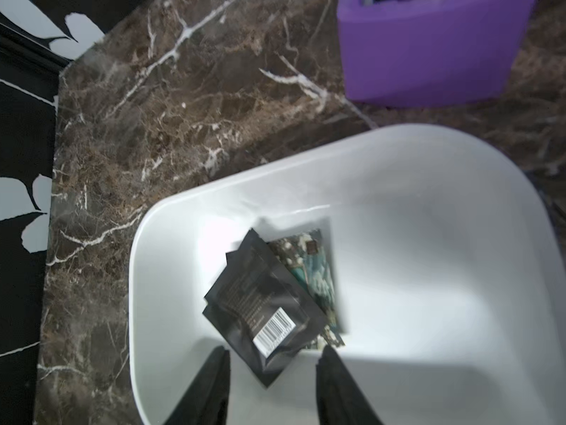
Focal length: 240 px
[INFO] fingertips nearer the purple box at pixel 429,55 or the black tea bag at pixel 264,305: black tea bag
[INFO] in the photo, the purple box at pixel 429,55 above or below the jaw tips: above
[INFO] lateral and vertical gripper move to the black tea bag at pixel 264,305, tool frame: 0.5 cm left / 5.0 cm down
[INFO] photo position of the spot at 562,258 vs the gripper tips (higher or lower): higher
